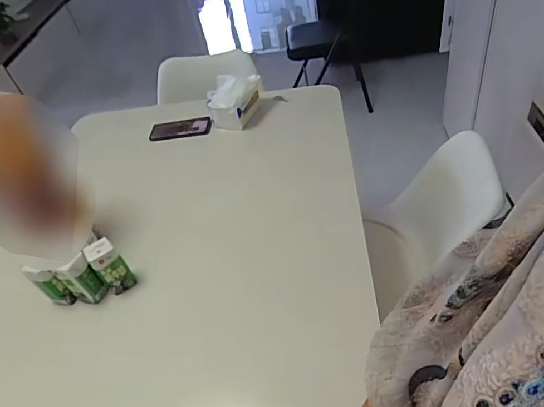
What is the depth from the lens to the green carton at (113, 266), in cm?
80.3
